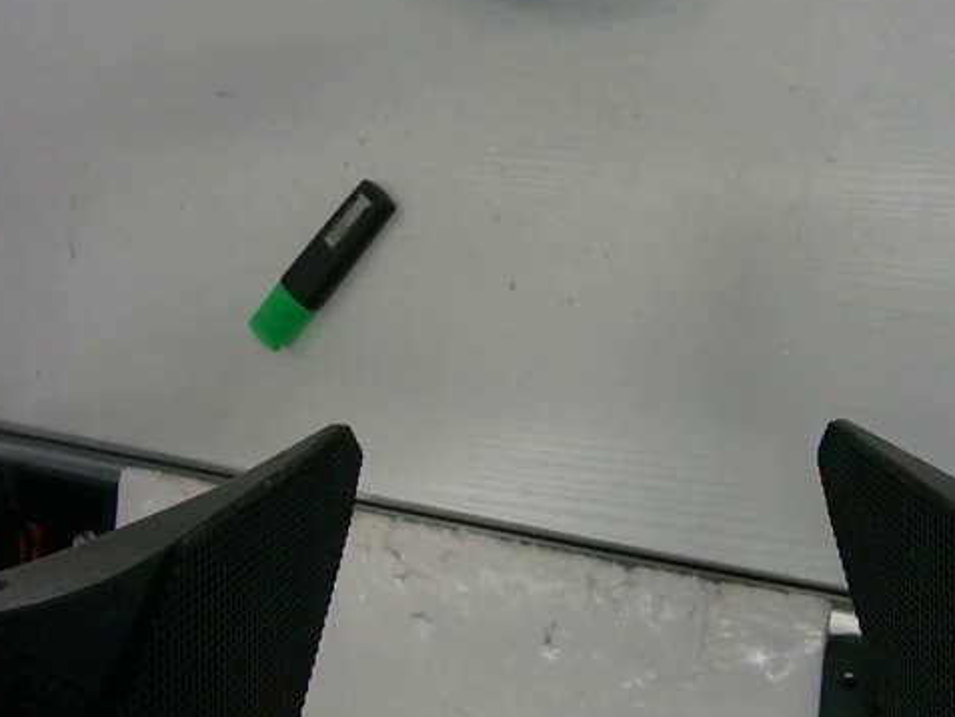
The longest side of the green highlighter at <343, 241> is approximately eleven centimetres.
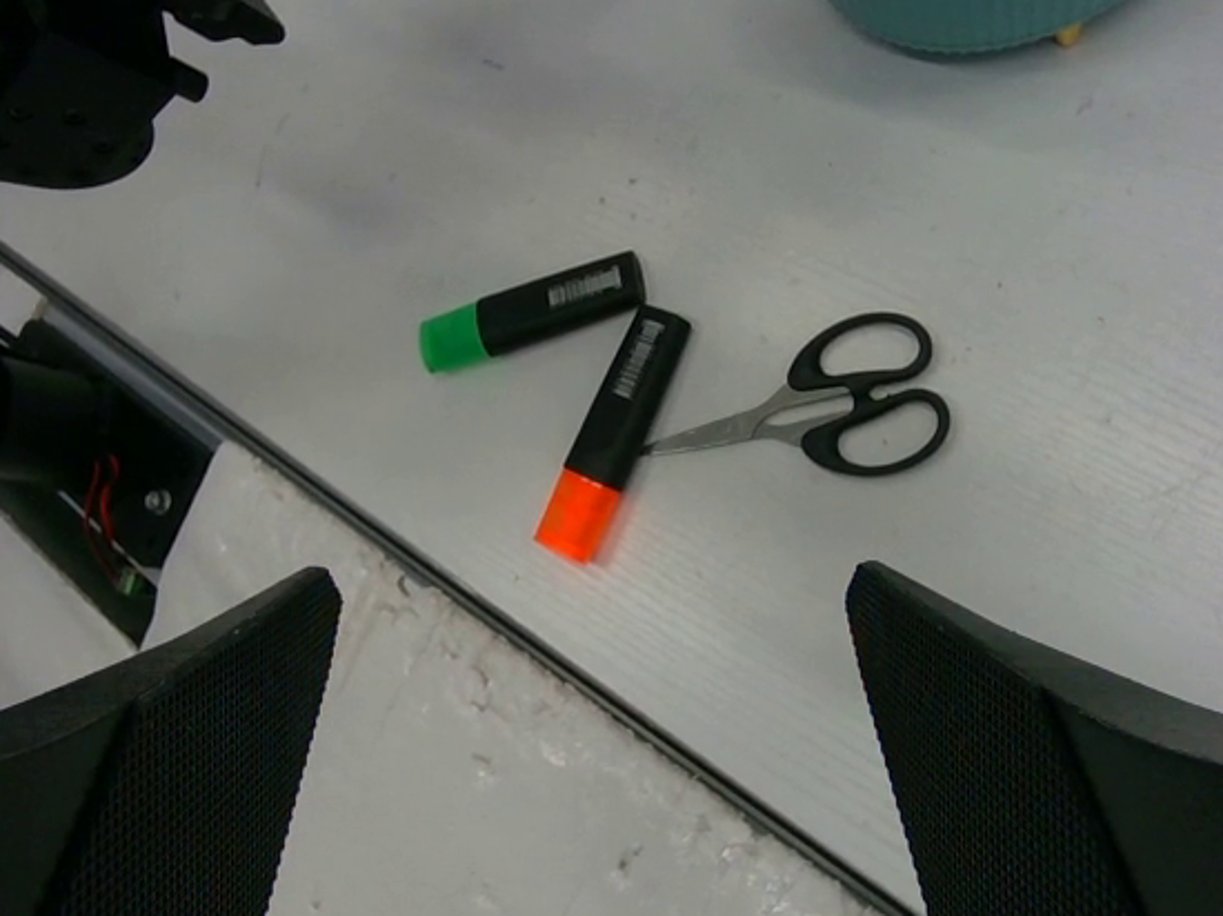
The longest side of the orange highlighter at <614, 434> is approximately ten centimetres.
